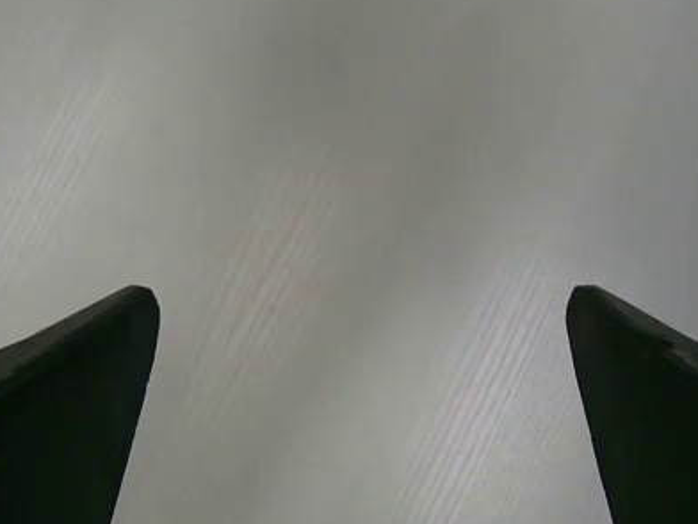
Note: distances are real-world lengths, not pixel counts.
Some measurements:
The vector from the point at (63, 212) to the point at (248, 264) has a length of 10.8cm.
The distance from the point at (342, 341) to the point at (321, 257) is 4.6cm.
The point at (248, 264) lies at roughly 37.7cm from the camera.
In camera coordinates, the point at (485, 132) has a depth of 35.5cm.
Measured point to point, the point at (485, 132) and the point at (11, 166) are 26.0cm apart.
